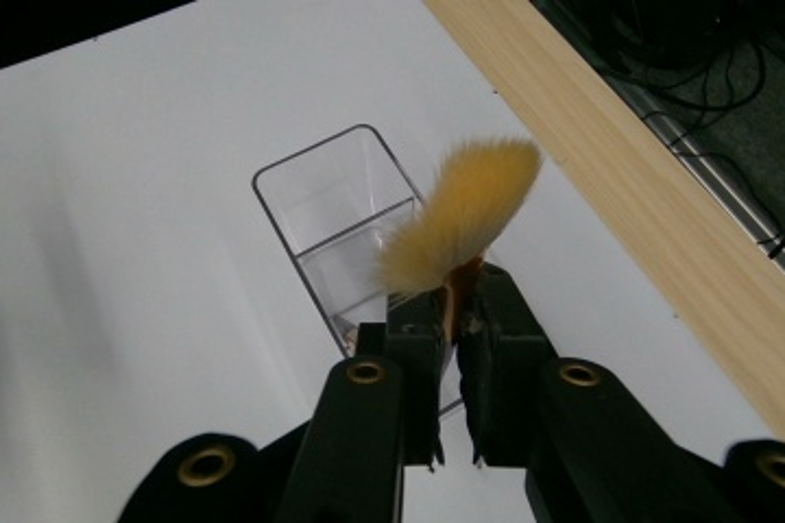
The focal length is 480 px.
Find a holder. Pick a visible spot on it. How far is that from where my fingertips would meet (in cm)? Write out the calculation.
Where the fingertips would meet: pixel (433, 289), depth: about 11.2 cm
Holder: pixel (317, 190), depth: about 23.6 cm
Ahead = object depth - fingertip depth = 23.6 - 11.2 = 12.4 cm
Right of the fingertips: about -4.8 cm
Down from the fingertips: about -4.2 cm
Total distance = sqrt(ahead^2 + right^2 + down^2) = sqrt(12.4^2 + (-4.8)^2 + (-4.2)^2) = 13.9 cm
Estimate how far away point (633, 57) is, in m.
1.385
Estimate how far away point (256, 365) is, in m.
0.279
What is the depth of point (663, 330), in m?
0.289
